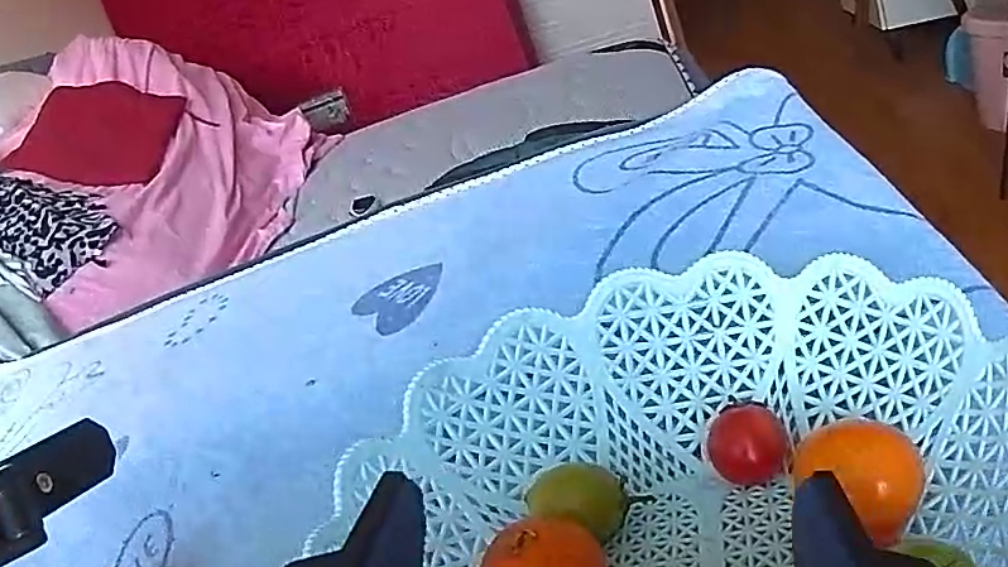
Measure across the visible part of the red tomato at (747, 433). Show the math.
Physical span ≈ 2.9 cm
Endpoints: (747, 403), (747, 488)
Apparent span = 488 − 403 = 85 px
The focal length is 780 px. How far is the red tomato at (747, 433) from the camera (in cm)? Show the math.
Distance from the camera = focal length × physical span ÷ apparent span = 780 × 2.9 ÷ 85 = 26.6 cm
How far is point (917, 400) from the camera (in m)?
0.239
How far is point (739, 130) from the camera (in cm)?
50.8
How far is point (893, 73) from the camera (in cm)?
255.6
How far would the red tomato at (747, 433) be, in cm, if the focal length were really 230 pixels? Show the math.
Distance from the camera = focal length × physical span ÷ apparent span = 230 × 2.9 ÷ 85 = 7.8 cm
